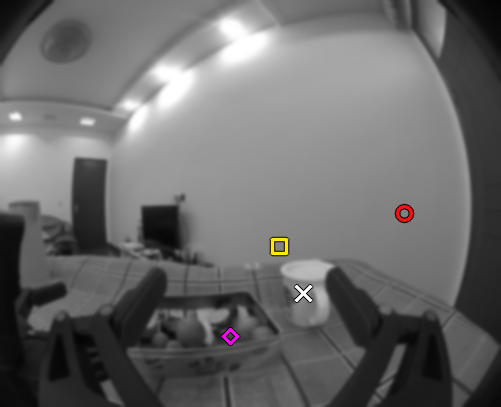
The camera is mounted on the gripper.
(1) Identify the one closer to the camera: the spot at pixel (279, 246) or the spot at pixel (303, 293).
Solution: spot at pixel (303, 293)
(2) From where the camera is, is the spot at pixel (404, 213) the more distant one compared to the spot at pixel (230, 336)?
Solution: yes
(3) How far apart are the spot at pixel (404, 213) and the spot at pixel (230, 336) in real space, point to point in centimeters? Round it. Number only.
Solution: 115
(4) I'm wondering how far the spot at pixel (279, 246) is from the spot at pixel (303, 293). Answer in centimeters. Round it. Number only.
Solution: 108
